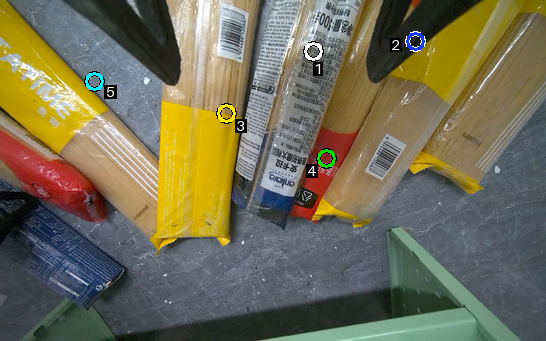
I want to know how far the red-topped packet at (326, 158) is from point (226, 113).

112 mm.

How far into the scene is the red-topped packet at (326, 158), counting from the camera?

202 mm.

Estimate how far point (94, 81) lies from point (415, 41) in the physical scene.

292 mm.

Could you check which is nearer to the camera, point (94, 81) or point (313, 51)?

Point (313, 51).

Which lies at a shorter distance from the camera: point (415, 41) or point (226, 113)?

Point (415, 41).

